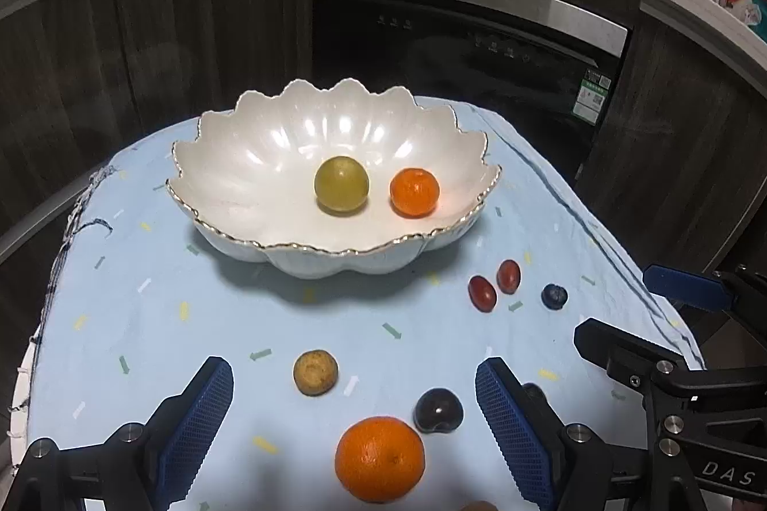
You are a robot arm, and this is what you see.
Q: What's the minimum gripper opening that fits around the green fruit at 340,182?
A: Maybe 4.6 centimetres.
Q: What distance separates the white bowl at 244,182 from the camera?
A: Depth: 33.1 centimetres.
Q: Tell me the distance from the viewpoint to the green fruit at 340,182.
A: It's 28.7 centimetres away.
